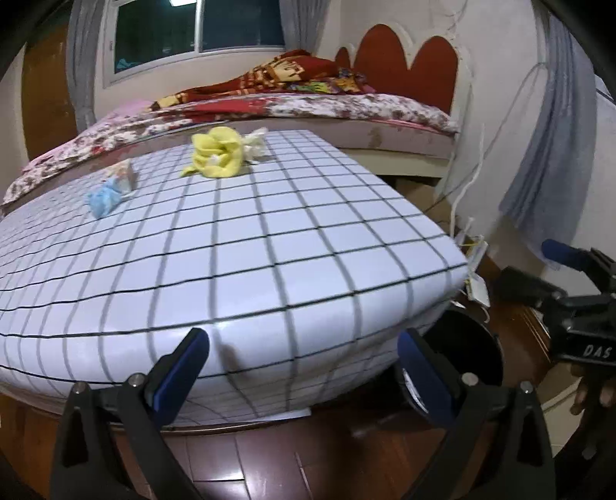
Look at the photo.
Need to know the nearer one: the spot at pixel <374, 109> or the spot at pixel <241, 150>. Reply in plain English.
The spot at pixel <241, 150> is nearer.
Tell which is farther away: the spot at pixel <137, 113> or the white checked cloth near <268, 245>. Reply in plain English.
The spot at pixel <137, 113> is the more distant one.
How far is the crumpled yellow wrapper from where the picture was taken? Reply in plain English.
11.6 inches, roughly.
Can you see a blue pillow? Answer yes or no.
no
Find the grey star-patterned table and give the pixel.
This photo doesn't show any grey star-patterned table.
